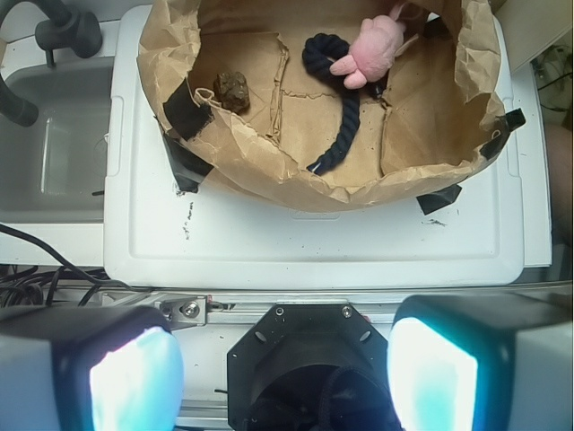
Along the viewing direction, how far away is the paper-lined basket near (270, 171)? Report lengths in centimeters.
16.2 cm
what is distance of the spot at (17, 67) to the camera
Report lengths in centimeters.
32.7 cm
Give the depth of the rock near (232, 91) relative to the camera. Report lengths in centimeters.
26.8 cm
What depth does the camera see the spot at (350, 160) at? Report lengths in centimeters.
28.6 cm
How far does the camera sit from the spot at (420, 72)? Report lengths in centimeters.
28.4 cm
